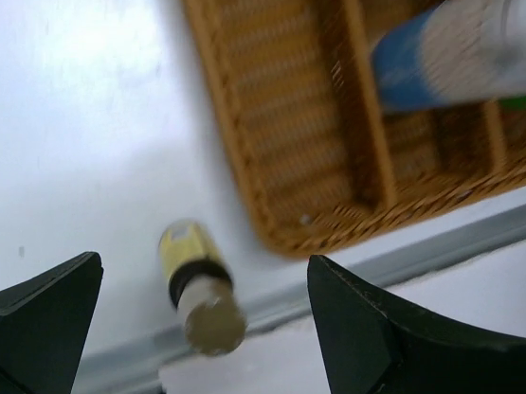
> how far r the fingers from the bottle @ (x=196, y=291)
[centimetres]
2.7 centimetres
